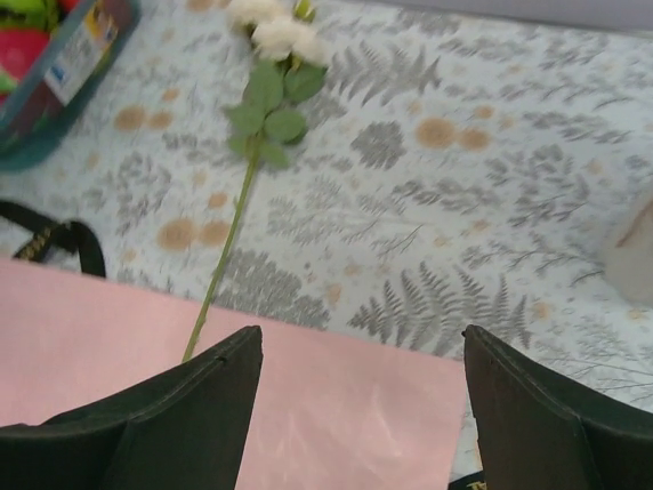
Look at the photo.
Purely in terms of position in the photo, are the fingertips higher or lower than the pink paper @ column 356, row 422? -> higher
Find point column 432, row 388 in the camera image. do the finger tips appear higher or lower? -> higher
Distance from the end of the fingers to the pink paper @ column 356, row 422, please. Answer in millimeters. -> 230 millimeters
